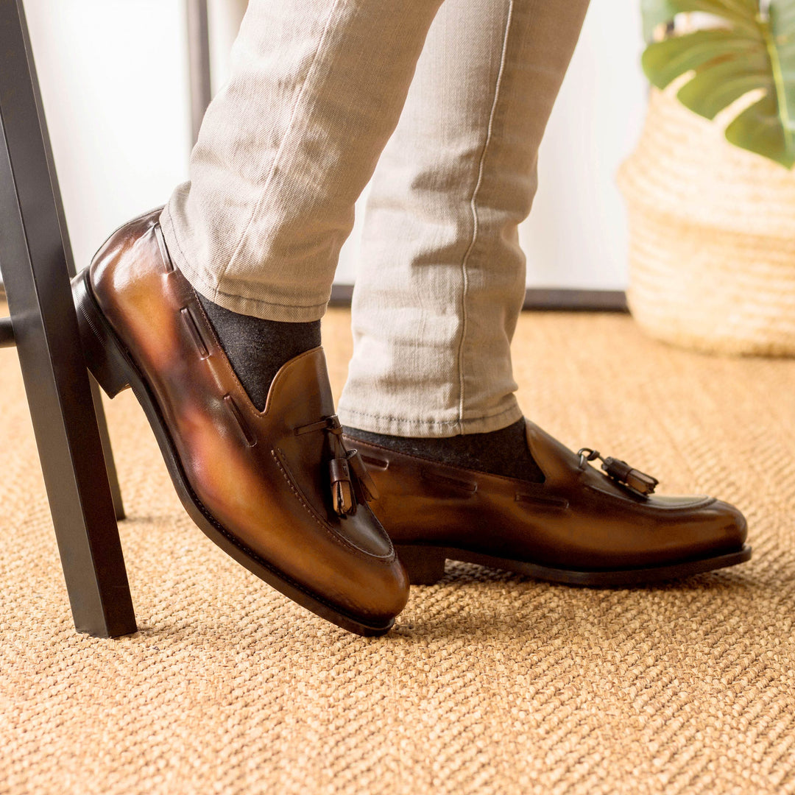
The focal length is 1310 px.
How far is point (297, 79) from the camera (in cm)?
69.7
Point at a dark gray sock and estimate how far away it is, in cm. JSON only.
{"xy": [469, 450], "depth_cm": 86.3}
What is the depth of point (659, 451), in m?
1.19
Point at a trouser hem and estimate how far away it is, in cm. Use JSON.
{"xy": [429, 425], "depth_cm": 85.6}
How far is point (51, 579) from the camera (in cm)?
85.0
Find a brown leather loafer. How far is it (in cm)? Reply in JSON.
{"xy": [235, 442], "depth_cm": 74.4}
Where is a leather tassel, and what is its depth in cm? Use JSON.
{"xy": [341, 487], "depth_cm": 75.4}
